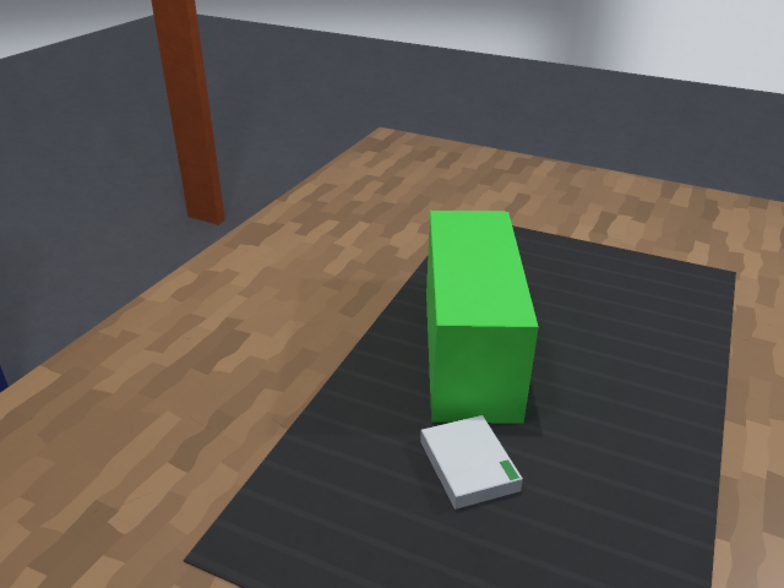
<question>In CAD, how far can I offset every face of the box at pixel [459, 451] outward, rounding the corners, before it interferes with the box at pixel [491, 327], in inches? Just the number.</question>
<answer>0.2</answer>
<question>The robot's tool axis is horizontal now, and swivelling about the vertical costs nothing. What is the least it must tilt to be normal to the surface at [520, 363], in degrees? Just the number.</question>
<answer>0</answer>
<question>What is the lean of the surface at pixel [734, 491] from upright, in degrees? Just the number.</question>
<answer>90</answer>
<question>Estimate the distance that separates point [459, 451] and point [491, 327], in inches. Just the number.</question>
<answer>4.3</answer>
